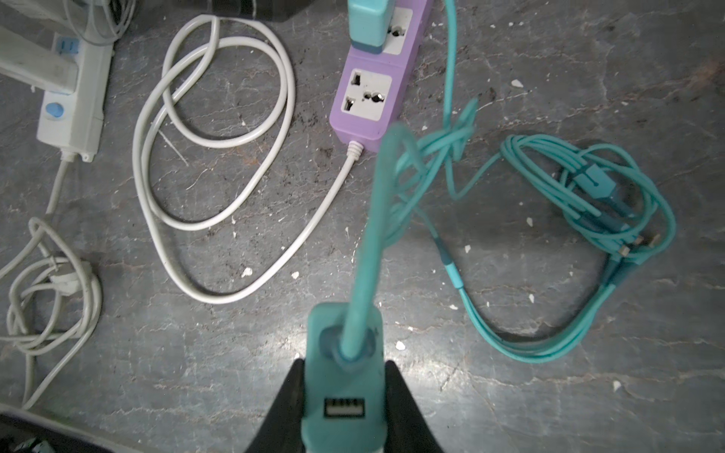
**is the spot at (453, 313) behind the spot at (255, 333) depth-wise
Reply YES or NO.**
NO

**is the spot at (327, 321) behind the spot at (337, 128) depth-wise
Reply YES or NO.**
NO

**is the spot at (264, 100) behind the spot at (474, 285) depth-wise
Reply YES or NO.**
YES

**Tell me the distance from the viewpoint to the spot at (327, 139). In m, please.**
0.241 m

